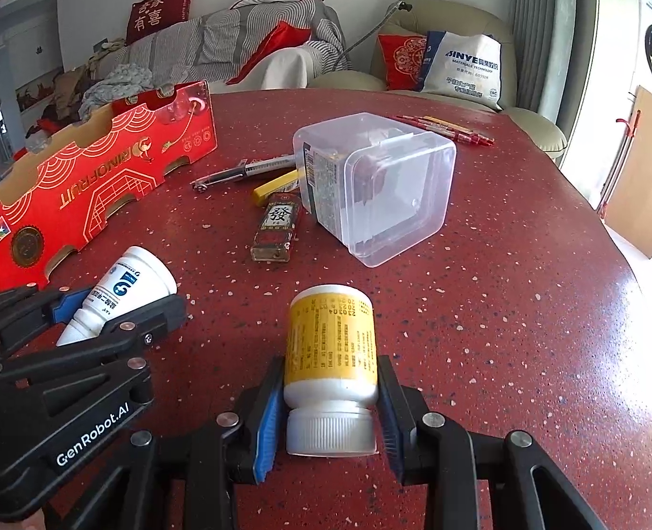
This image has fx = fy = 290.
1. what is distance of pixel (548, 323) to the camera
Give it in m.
Roughly 0.142 m.
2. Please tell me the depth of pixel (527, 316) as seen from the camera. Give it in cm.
Roughly 14.7 cm from the viewpoint.
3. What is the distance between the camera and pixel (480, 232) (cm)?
About 20.2 cm from the camera.
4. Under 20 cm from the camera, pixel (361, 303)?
yes
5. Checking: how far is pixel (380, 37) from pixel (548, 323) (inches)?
roughly 61.2 in
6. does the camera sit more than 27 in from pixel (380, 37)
yes
